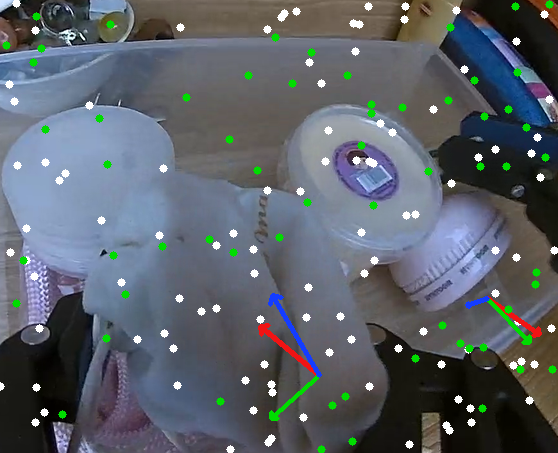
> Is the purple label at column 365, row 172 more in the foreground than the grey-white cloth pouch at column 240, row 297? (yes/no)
no
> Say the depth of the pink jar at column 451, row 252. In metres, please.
0.149 m
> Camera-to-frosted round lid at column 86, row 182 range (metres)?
0.121 m
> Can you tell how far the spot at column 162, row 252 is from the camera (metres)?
0.077 m
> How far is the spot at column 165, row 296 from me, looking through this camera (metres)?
0.072 m
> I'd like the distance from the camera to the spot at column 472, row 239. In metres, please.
0.149 m
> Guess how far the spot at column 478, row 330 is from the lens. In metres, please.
0.205 m
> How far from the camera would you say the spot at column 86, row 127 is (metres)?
0.131 m
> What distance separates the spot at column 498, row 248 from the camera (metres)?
0.149 m
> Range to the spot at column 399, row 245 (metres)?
0.139 m
